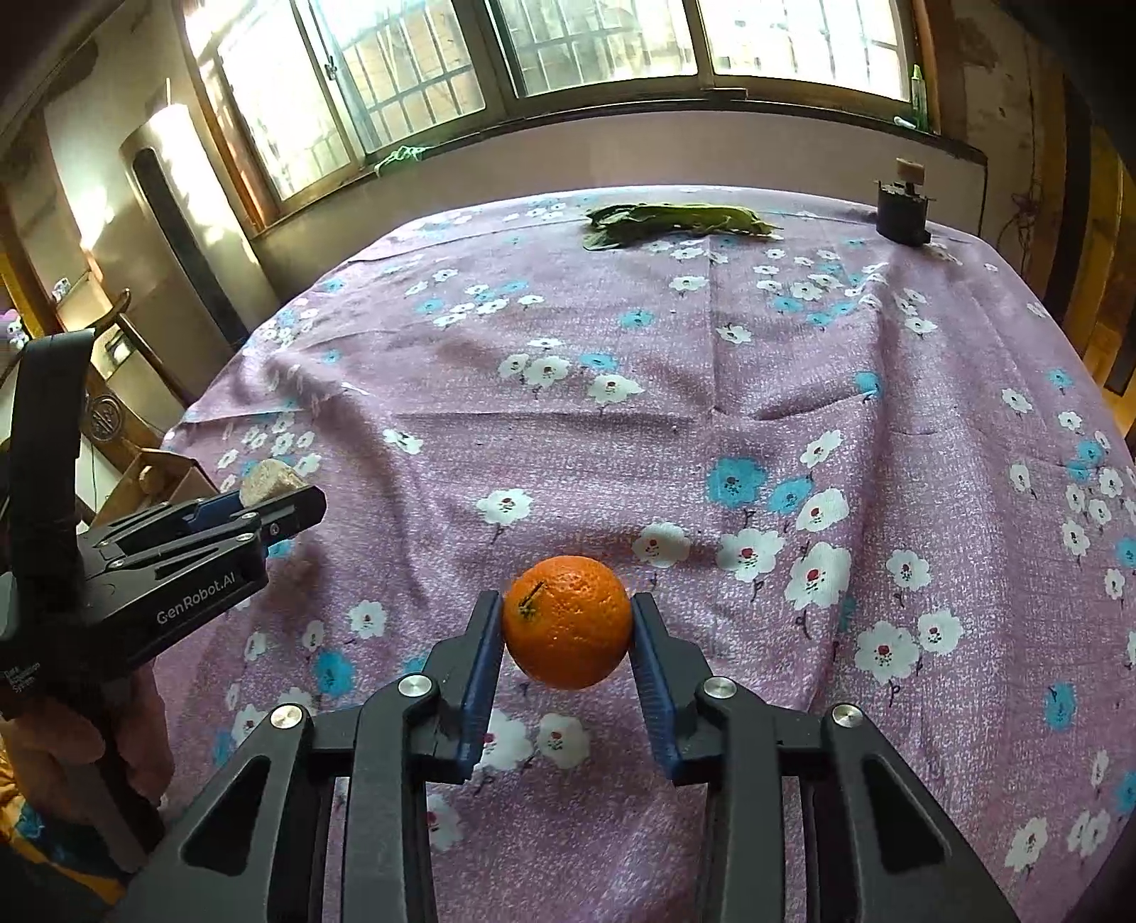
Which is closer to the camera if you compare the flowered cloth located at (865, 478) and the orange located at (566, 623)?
orange
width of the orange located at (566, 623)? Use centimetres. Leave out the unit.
3.4
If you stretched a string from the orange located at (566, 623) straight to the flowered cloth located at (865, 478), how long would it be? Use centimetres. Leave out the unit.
11.8
